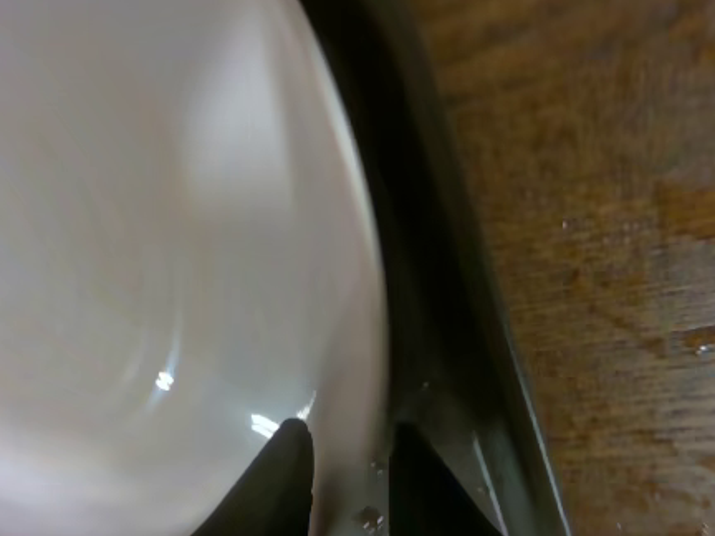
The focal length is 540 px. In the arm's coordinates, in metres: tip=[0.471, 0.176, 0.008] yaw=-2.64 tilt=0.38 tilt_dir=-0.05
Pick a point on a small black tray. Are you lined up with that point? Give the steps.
Small black tray: at (459, 392)
Spot straight below the gripper: (360, 420)
Offset right in the picture ≈ 0.018 m
Offset up in the picture ≈ 0.007 m
Picture right, in the arm's axes = (cos(yaw), sin(yaw)) = (cos(-2.64), sin(-2.64)) = (-0.877, -0.481)
Picture up, in the arm's axes = (-sin(yaw), cos(yaw)) = (0.481, -0.877)
Move = offset right × picture right + offset up × picture up = 0.018 × (-0.877, -0.481) + 0.007 × (0.481, -0.877) = (-0.012, -0.015) m
Target = tip + move = (0.471, 0.176) + (-0.012, -0.015) = (0.459, 0.161) m
Length of the move = √((-0.012)² + (-0.015)²) = 0.019 m
Lined up (within 0.02 m)? 0.019 < 0.02, so yes
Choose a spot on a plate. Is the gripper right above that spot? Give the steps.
Plate: at (98, 224)
Spot straight below the gripper: (360, 420)
Offset right in the picture ≈ -0.057 m
Offset up in the picture ≈ 0.035 m
Picture right, in the arm's axes = (cos(yaw), sin(yaw)) = (cos(-2.64), sin(-2.64)) = (-0.877, -0.481)
Picture up, in the arm's axes = (-sin(yaw), cos(yaw)) = (0.481, -0.877)
Move = offset right × picture right + offset up × picture up = -0.057 × (-0.877, -0.481) + 0.035 × (0.481, -0.877) = (0.067, -0.003) m
Target = tip + move = (0.471, 0.176) + (0.067, -0.003) = (0.538, 0.173) m
Length of the move = √(0.067² + (-0.003)²) = 0.067 m
Lined up (within 0.02 m)? 0.067 ≥ 0.02, so no
